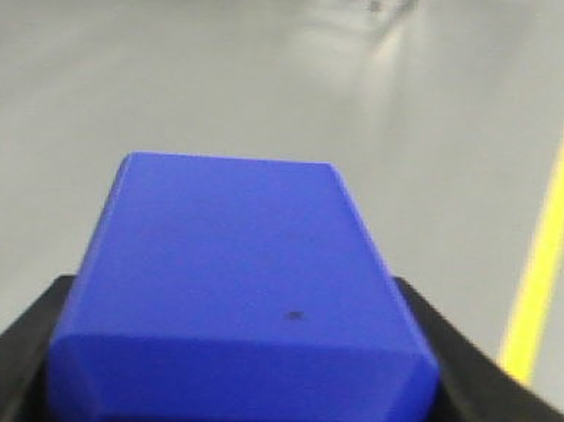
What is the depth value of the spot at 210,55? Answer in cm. 236.0 cm
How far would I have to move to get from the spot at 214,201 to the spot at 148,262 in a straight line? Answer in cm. 2.5 cm
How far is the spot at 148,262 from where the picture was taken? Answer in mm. 101 mm
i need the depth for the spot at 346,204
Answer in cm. 12.8 cm
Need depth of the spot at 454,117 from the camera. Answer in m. 2.185 m
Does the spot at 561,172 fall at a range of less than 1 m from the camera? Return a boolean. false
